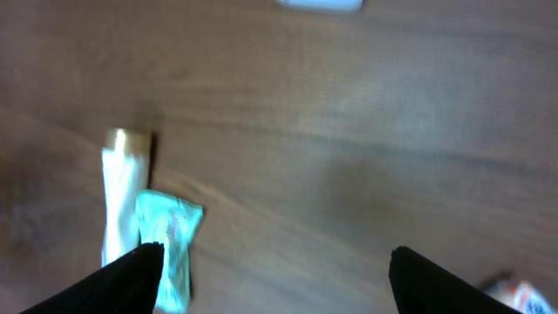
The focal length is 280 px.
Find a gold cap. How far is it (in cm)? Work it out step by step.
Location: (128, 140)
Edges: (127, 153), (130, 129)
Apparent span = √((130 - 127)² + (153 - 129)²) = 24 px
True span ≈ 2.7 cm
Distance from the camera = focal length · true span / apparent span = 280 · 2.7 / 24 = 31.5 cm
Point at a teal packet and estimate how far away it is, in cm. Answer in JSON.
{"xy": [169, 216], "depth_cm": 31.5}
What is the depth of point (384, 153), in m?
0.266
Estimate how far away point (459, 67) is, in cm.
24.5
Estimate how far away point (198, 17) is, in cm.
32.1
